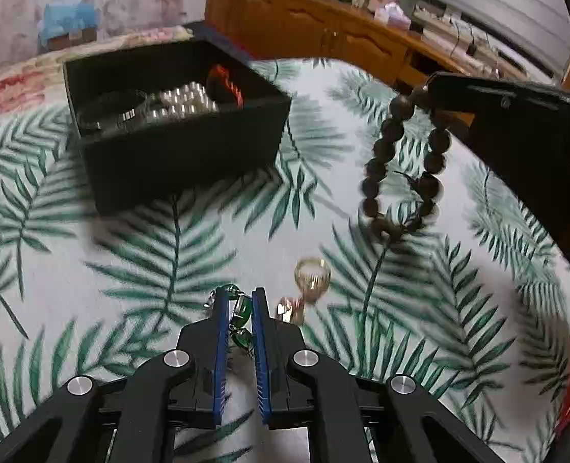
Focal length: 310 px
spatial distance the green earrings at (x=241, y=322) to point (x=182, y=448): 6.2 cm
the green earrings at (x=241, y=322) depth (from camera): 12.2 cm
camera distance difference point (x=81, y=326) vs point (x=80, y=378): 6.1 cm
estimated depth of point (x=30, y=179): 16.2 cm
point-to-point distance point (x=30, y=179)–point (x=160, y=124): 11.8 cm
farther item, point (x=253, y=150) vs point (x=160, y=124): Point (x=253, y=150)
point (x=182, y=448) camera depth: 10.3 cm
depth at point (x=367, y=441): 5.3 cm
